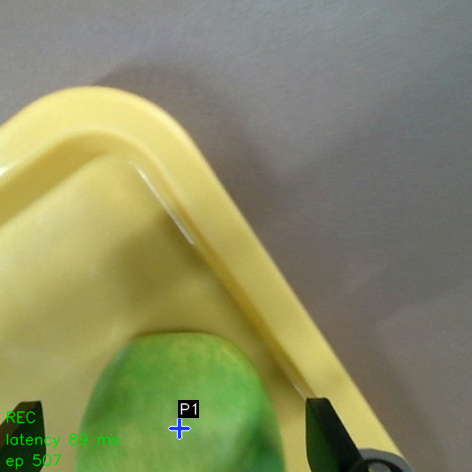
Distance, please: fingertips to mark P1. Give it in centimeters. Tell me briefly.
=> 2.6 centimeters from the fingertips.
